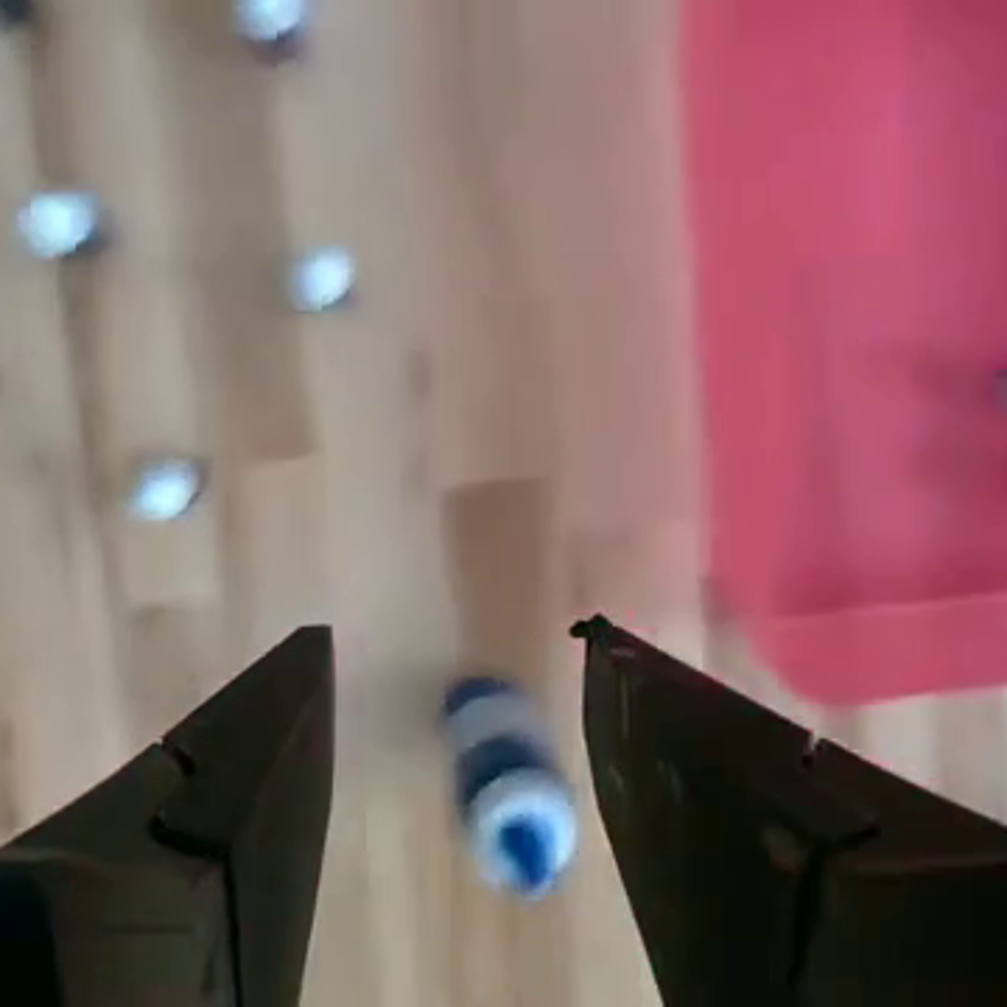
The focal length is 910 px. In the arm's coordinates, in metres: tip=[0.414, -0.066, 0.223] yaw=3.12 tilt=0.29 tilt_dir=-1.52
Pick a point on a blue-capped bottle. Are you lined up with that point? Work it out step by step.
Blue-capped bottle: at (504, 779)
Where the gripper would land: (426, 511)
Offset right in the picture: about 0.021 m
Offset up in the picture: about -0.071 m
Picture right, in the arm's axes = (cos(yaw), sin(yaw)) = (cos(3.12), sin(3.12)) = (-1.000, 0.022)
Picture up, in the arm's axes = (-sin(yaw), cos(yaw)) = (-0.022, -1.000)
Move = offset right * picture right + offset up * picture up = 0.021 * (-1.000, 0.022) + (-0.071) * (-0.022, -1.000) = (-0.019, 0.071) m
Target = tip + move = (0.414, -0.066) + (-0.019, 0.071) = (0.395, 0.005) m
Distance to move = sqrt((-0.019)^2 + 0.071^2) = 0.073 m
Lined up (within 0.02 m)? 0.073 >= 0.02, so no
